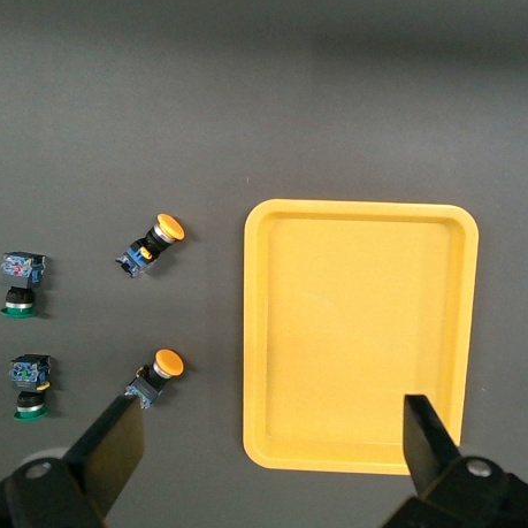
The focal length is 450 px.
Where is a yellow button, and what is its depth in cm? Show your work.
Pixel: (168, 360)
Edge pixels: (158, 351), (180, 373)
Apparent span = √((180 - 158)² + (373 - 351)²) = 31 px
Actual span ≈ 3.9 cm
Depth = focal length × actual span / apparent span = 450 × 3.9 / 31 = 56.6 cm
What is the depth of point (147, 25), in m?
0.51
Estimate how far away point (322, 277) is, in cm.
54.4
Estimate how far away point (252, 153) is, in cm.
52.9
